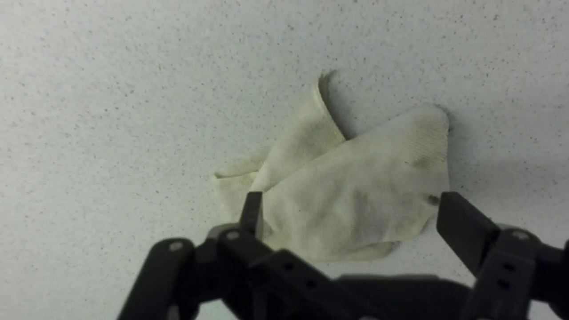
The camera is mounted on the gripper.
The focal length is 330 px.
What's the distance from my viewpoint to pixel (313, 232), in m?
0.253

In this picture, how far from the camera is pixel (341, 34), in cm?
24.1

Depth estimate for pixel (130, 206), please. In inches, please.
12.1

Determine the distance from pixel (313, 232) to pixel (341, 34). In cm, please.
15.1

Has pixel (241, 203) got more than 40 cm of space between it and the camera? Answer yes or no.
No.

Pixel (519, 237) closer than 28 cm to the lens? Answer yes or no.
Yes.

